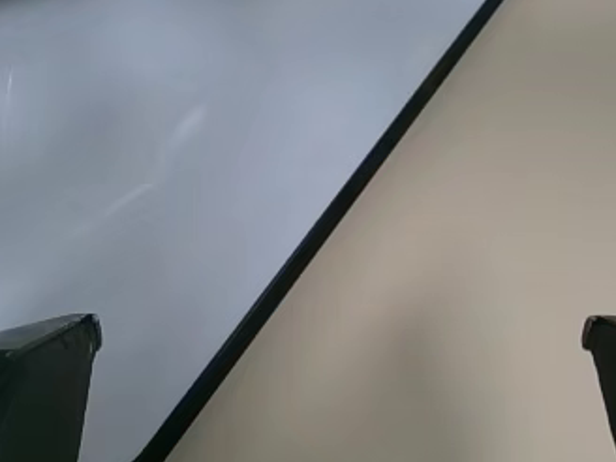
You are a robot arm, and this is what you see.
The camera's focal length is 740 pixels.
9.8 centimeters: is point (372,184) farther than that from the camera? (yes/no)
Yes

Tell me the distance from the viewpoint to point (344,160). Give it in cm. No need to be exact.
Point (344,160) sits about 18 centimeters away.

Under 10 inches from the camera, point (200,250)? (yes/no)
Yes

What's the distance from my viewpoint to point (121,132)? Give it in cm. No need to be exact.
I'd estimate 15 centimeters.

